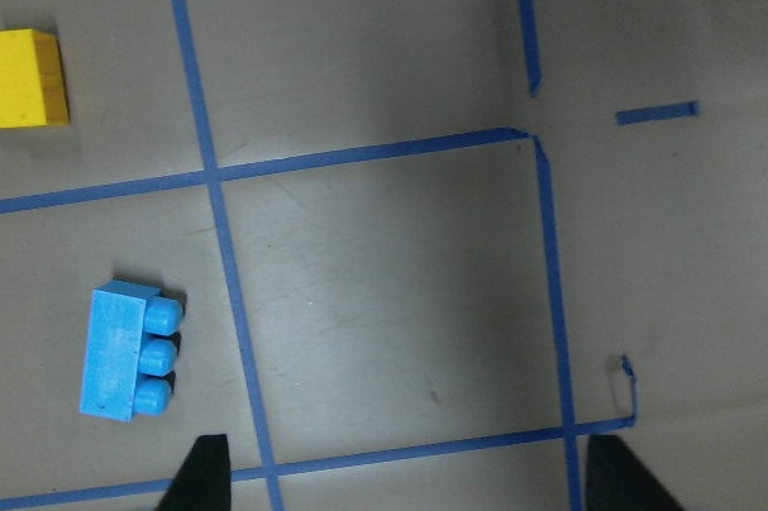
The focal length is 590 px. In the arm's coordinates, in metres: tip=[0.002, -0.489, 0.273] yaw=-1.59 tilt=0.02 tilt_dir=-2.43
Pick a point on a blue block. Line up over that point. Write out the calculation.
Blue block: pixel (128, 358)
Spot straight below the gripper: (380, 261)
Gap right in the image ≈ -0.182 m
Gap up in the image ≈ -0.062 m
Image right, in the arm's axes = (cos(yaw), sin(yaw)) = (cos(-1.59), sin(-1.59)) = (-0.019, -1.000)
Image up, in the arm's axes = (-sin(yaw), cos(yaw)) = (1.000, -0.019)
Move = gap right * image right + gap up * image up = -0.182 * (-0.019, -1.000) + (-0.062) * (1.000, -0.019) = (-0.059, 0.183) m
Target = tip + move = (0.002, -0.489) + (-0.059, 0.183) = (-0.057, -0.306) m
Distance to move = sqrt((-0.059)^2 + 0.183^2) = 0.192 m
Lined up already (within 0.02 m)? 0.192 >= 0.02, so no
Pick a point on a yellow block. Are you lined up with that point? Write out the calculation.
Yellow block: pixel (18, 66)
Spot straight below the gripper: (380, 261)
Gap right in the image ≈ -0.236 m
Gap up in the image ≈ 0.142 m
Image right, in the arm's axes = (cos(yaw), sin(yaw)) = (cos(-1.59), sin(-1.59)) = (-0.019, -1.000)
Image up, in the arm's axes = (-sin(yaw), cos(yaw)) = (1.000, -0.019)
Move = gap right * image right + gap up * image up = -0.236 * (-0.019, -1.000) + 0.142 * (1.000, -0.019) = (0.146, 0.233) m
Target = tip + move = (0.002, -0.489) + (0.146, 0.233) = (0.148, -0.256) m
Distance to move = sqrt(0.146^2 + 0.233^2) = 0.275 m
Lined up (within 0.02 m)? 0.275 >= 0.02, so no
